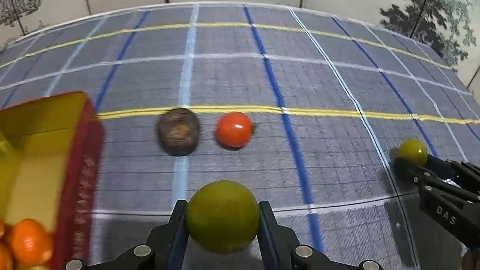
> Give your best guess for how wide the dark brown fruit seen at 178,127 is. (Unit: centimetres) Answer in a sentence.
The real-world width of the dark brown fruit seen at 178,127 is close to 3.5 centimetres.
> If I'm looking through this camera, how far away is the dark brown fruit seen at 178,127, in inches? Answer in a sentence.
In this image, the depth of the dark brown fruit seen at 178,127 is roughly 7.4 inches.
